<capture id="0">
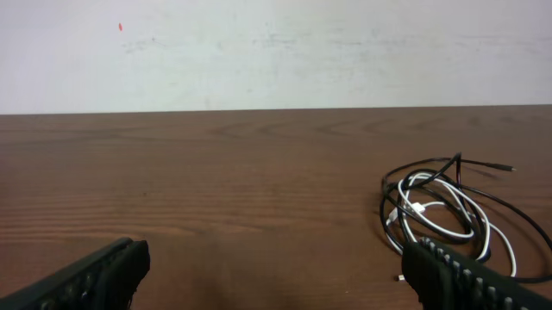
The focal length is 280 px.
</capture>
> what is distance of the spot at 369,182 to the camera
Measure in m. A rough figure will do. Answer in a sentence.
The spot at 369,182 appears at a camera distance of 0.40 meters.
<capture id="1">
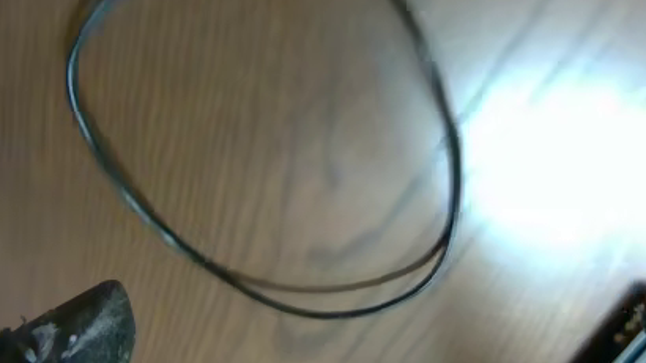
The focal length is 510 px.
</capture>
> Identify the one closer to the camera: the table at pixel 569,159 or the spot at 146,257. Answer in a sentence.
Of the table at pixel 569,159 and the spot at 146,257, the one in front from the camera's view is the table at pixel 569,159.
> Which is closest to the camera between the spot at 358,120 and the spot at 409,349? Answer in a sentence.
In this photo, of the spot at 358,120 and the spot at 409,349, the one closer to the camera is the spot at 358,120.
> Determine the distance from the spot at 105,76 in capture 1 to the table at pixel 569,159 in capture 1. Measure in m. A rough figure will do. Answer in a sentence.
distance from the spot at 105,76 in capture 1 to the table at pixel 569,159 in capture 1 is roughly 0.24 meters
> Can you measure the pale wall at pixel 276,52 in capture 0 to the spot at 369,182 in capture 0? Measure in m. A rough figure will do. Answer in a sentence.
The distance separating the pale wall at pixel 276,52 in capture 0 and the spot at 369,182 in capture 0 is roughly 0.32 meters.
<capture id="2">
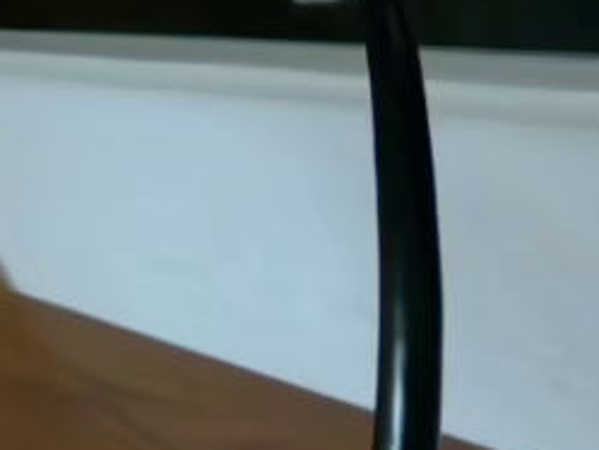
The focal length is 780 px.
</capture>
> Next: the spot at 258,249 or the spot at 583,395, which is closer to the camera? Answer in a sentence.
Between the spot at 258,249 and the spot at 583,395, the one that comes first in depth is the spot at 583,395.
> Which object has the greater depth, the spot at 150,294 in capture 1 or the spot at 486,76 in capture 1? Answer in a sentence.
Checking the spot at 150,294 in capture 1 against the spot at 486,76 in capture 1, the farther from the camera turns out to be the spot at 150,294 in capture 1.
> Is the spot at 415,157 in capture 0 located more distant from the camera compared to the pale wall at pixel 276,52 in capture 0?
no
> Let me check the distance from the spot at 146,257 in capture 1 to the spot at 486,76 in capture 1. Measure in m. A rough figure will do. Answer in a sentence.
From the spot at 146,257 in capture 1 to the spot at 486,76 in capture 1 it is 0.22 meters.
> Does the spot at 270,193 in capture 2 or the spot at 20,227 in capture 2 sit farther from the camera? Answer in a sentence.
Of the spot at 270,193 in capture 2 and the spot at 20,227 in capture 2, the one farther from the camera is the spot at 20,227 in capture 2.
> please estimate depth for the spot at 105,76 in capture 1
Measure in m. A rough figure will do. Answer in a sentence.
The spot at 105,76 in capture 1 has a depth from the camera of 0.26 meters.
